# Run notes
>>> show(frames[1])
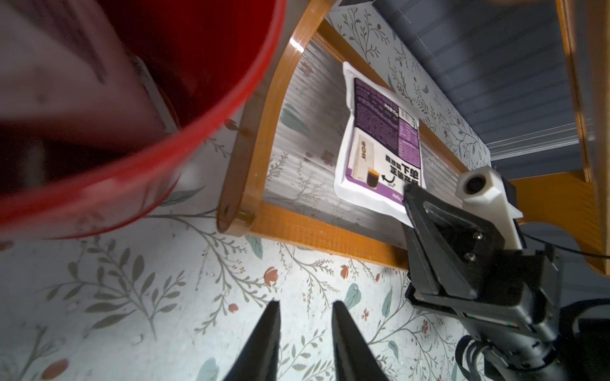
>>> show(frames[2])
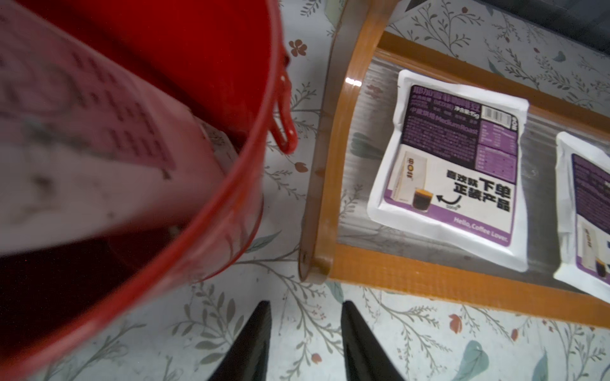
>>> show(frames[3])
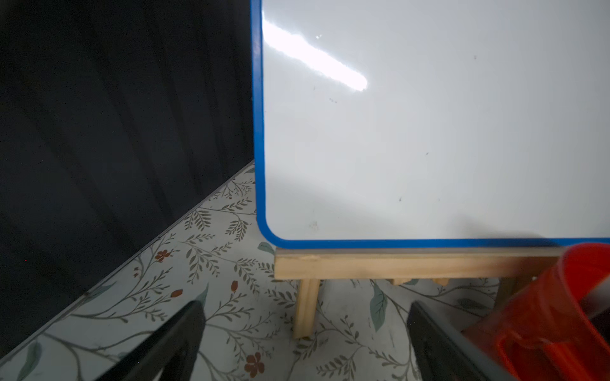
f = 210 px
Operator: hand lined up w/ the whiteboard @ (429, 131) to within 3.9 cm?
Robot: no
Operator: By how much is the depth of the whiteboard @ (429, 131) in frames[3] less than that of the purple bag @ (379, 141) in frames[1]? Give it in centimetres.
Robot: 4.4
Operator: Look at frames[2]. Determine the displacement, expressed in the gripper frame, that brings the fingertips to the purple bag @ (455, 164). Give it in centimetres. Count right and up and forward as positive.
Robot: (10.1, 3.8, 7.2)
